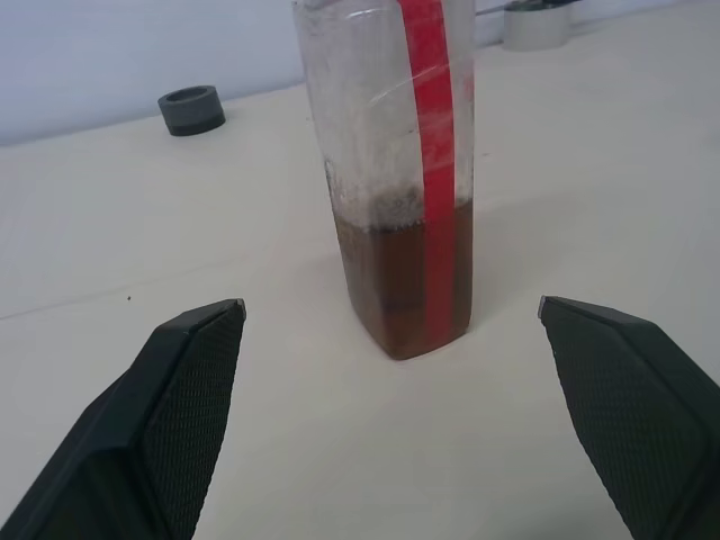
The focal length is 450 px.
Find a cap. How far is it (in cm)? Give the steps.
Location: (191, 109)
Endpoints: (164, 119), (219, 102)
Apparent size = √((219 - 164)² + (119 - 102)²) = 58 px
Real size ≈ 6.3 cm
Depth = focal length × real size / apparent size = 450 × 6.3 / 58 = 48.9 cm
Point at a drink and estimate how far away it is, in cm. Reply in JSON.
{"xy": [384, 255], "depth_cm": 17.0}
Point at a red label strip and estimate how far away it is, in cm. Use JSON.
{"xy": [423, 17], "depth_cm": 13.2}
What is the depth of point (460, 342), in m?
0.207
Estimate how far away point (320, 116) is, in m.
0.166
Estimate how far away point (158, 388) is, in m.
0.063
